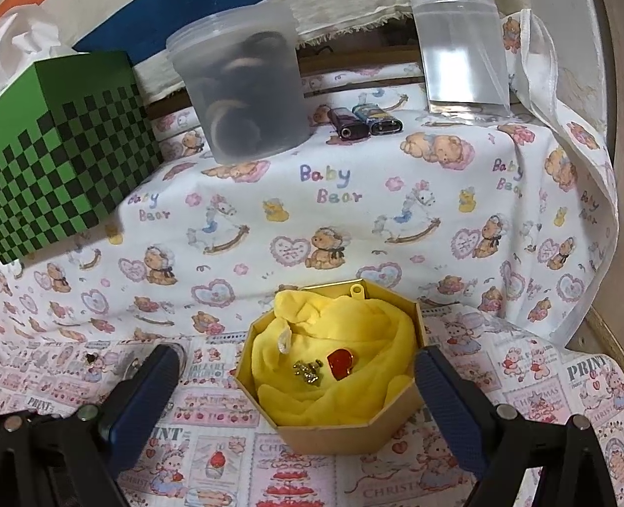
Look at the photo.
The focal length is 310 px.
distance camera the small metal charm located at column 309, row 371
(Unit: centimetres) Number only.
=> 19.7
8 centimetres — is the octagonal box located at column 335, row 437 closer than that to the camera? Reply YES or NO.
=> NO.
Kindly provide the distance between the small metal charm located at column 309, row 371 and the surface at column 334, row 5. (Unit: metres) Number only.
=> 0.275
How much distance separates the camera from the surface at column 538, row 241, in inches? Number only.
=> 8.1
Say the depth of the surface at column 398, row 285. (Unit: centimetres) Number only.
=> 23.4
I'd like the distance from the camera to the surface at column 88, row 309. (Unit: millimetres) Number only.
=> 244
